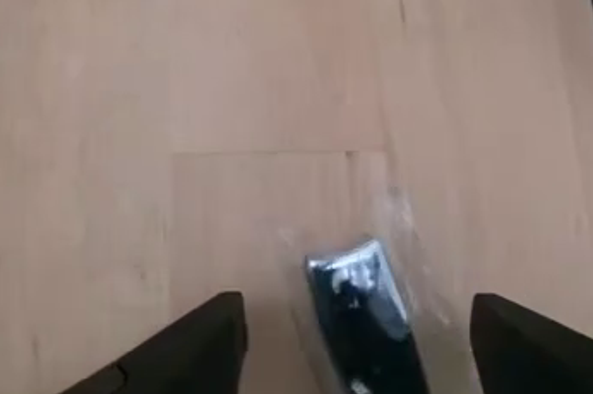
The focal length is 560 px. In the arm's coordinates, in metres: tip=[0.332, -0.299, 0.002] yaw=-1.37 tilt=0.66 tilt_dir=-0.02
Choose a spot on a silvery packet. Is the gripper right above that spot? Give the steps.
Silvery packet: pixel (369, 374)
Spot straight below the gripper: (361, 322)
Offset right in the picture: about -0.001 m
Offset up in the picture: about -0.011 m
Picture right, in the arm's axes = (cos(yaw), sin(yaw)) = (cos(-1.37), sin(-1.37)) = (0.199, -0.980)
Picture up, in the arm's axes = (-sin(yaw), cos(yaw)) = (0.980, 0.199)
Move = offset right * picture right + offset up * picture up = -0.001 * (0.199, -0.980) + (-0.011) * (0.980, 0.199) = (-0.011, -0.001) m
Goal = tip + move = (0.332, -0.299) + (-0.011, -0.001) = (0.321, -0.300) m
Distance to move = sqrt((-0.011)^2 + (-0.001)^2) = 0.011 m
Lined up (within 0.02 m)? 0.011 < 0.02, so yes
